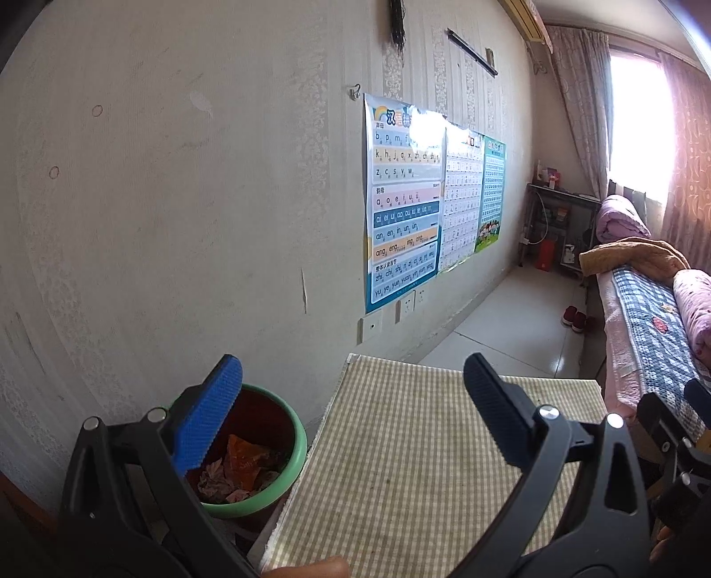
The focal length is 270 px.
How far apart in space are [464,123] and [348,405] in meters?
1.025

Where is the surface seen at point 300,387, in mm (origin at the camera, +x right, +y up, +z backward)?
(-141, -286, -681)

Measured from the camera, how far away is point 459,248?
1114 mm

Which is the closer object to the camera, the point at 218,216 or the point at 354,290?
the point at 218,216

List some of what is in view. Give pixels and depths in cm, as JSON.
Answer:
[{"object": "green-rimmed red bin", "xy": [262, 449], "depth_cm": 42.6}, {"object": "shelf", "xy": [559, 222], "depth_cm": 191.2}, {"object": "checked table", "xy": [422, 467], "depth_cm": 30.8}]

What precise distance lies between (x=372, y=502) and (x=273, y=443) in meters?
0.251

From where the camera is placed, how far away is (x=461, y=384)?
449 millimetres

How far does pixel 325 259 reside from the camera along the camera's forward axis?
61.3 centimetres

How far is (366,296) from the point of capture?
0.756 meters

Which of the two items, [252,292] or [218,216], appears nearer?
[218,216]

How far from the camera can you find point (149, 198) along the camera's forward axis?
0.317 metres

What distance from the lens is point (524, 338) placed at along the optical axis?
1.227 m

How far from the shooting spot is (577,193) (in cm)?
178.6

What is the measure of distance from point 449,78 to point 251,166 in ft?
2.590

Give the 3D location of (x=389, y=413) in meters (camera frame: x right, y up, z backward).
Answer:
(0.057, -0.216, -0.401)

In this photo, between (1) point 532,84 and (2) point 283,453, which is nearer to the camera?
(2) point 283,453

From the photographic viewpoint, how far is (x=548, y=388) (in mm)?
402

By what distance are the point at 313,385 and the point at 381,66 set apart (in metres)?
0.864
